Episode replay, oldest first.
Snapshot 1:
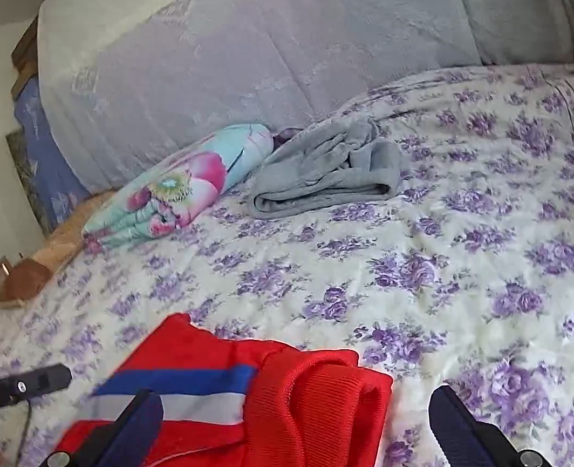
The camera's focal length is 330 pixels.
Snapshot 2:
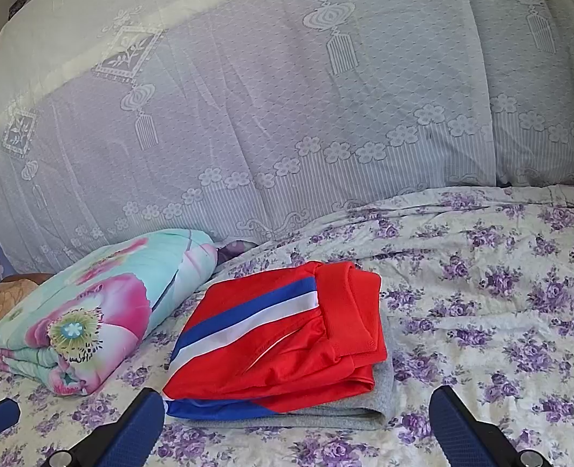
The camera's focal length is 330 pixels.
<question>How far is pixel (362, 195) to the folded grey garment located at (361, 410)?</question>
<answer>Approximately 38.5 cm.</answer>
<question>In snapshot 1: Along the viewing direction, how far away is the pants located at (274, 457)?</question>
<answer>Approximately 12.2 cm.</answer>
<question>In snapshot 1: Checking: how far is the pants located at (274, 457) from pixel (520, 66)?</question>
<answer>Approximately 82.7 cm.</answer>
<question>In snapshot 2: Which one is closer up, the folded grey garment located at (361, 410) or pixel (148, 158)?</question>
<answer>The folded grey garment located at (361, 410).</answer>
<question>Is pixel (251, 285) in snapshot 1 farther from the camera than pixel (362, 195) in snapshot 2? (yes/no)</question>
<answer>No.</answer>
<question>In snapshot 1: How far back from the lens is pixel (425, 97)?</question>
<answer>Approximately 63.1 cm.</answer>
